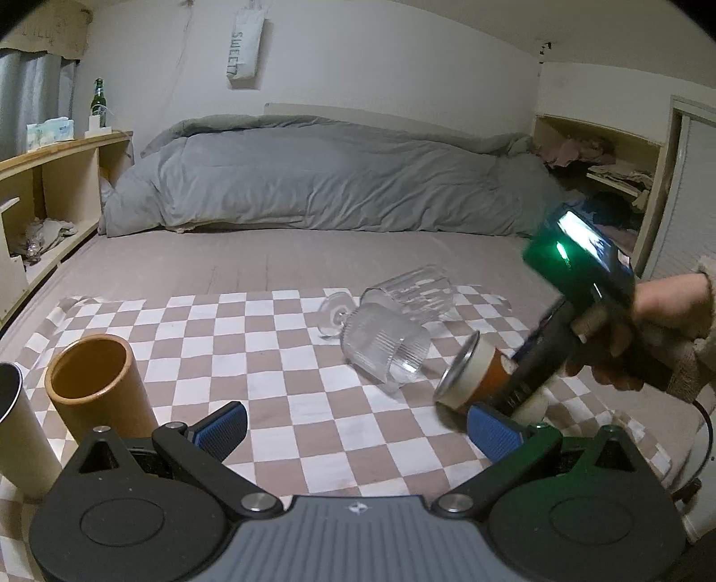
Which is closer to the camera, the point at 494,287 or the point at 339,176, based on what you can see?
the point at 494,287

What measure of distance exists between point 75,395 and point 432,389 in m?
0.34

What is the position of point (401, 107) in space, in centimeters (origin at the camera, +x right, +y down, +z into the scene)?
(19.3, -95.7, 122.7)

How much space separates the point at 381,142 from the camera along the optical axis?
1160mm

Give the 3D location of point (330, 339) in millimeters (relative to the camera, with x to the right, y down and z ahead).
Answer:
(-33, 16, 413)

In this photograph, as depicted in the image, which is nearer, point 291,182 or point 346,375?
point 346,375

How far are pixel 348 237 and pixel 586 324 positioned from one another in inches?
33.76

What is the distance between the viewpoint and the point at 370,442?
0.29 m

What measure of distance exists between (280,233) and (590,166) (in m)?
1.54

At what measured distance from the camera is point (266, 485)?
0.24 m

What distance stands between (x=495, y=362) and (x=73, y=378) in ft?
1.12

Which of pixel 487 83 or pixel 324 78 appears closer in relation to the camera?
pixel 324 78

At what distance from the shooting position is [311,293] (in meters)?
0.51

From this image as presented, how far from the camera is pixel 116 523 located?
43 millimetres

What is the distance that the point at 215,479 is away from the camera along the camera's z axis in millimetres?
68

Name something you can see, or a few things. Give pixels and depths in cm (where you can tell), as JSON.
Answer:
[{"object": "ribbed clear tumbler", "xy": [385, 349]}, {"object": "orange sleeve", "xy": [490, 378], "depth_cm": 27.7}, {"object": "checkered cloth", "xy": [278, 358], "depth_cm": 37.2}]

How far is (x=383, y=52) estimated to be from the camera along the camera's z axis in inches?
41.55

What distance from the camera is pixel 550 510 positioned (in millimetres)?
51
